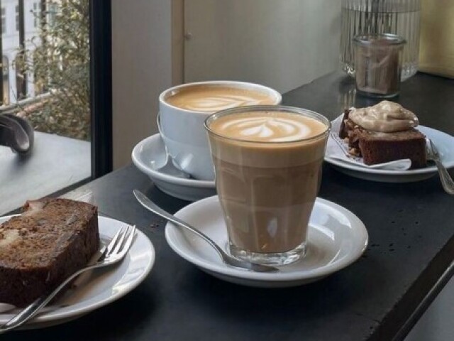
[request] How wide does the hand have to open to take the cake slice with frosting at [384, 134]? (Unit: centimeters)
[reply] 8 cm
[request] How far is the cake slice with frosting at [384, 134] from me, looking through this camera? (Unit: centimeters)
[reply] 109 cm
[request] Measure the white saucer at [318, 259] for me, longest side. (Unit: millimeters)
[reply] 148 mm
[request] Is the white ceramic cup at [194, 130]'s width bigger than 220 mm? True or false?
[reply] False
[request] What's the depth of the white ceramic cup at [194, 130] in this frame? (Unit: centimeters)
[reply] 100 cm
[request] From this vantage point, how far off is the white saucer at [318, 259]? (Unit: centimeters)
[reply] 88 cm
